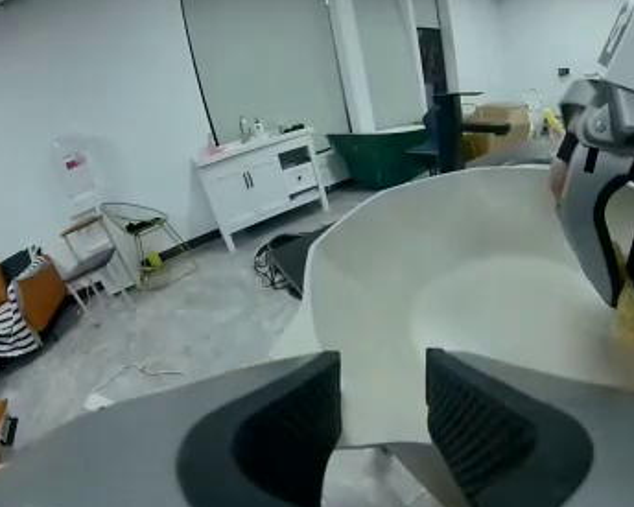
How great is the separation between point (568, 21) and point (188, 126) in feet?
17.27

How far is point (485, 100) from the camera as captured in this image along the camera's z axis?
3.53 m

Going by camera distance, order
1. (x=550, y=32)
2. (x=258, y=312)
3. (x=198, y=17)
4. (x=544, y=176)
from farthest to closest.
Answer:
(x=550, y=32)
(x=198, y=17)
(x=258, y=312)
(x=544, y=176)

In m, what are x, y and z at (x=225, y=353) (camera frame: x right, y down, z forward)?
(-0.480, 0.517, 1.445)

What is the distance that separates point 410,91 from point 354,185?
1594 mm

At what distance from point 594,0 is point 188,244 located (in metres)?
6.08

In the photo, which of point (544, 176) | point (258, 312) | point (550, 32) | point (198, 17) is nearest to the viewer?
point (544, 176)

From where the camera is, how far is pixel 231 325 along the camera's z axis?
1.62 m

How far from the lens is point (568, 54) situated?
2423 millimetres

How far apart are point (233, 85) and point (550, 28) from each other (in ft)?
15.24

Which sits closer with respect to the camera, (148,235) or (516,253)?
(516,253)

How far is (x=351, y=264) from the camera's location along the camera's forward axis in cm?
23.7

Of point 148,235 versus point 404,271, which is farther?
point 148,235

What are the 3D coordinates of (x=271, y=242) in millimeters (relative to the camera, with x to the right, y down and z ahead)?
(-338, -80, 2108)

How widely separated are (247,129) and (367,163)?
3.913 feet

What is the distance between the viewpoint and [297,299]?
1.66 metres

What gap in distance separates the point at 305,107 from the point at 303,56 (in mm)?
564

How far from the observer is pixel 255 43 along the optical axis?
2.34 m

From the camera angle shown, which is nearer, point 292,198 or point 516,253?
point 516,253

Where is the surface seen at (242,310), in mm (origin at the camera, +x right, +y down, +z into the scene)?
(-452, 345, 1705)

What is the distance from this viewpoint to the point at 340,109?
115.78 inches

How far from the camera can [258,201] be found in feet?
7.78

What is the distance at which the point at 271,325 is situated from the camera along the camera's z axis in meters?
1.53
